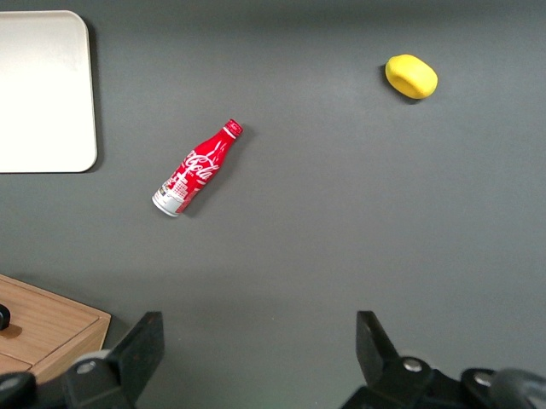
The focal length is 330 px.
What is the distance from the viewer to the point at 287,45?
0.547 m

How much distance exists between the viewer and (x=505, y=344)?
0.592 m

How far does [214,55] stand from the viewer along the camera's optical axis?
1.814 feet

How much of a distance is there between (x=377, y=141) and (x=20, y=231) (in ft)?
2.184

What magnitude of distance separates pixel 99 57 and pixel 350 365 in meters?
0.710

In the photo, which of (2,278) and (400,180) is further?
(2,278)

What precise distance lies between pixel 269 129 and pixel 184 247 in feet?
0.846

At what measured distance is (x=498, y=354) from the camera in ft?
1.951

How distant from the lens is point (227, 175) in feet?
1.885

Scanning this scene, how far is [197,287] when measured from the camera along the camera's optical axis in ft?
1.970

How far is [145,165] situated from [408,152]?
0.456 m

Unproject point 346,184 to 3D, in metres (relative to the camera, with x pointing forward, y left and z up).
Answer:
(0.568, -0.120, 0.035)

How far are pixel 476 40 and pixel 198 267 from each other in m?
0.609

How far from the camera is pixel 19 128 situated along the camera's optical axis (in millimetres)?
579

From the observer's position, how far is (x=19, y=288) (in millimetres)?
590

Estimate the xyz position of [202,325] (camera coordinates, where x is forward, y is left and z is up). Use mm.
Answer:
(609, 138, -225)

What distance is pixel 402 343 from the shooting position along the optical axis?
598 millimetres

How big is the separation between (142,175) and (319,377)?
1.619ft

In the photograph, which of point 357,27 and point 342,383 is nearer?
point 357,27

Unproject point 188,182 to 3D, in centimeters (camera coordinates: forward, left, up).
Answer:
(52.8, 14.3, 3.6)
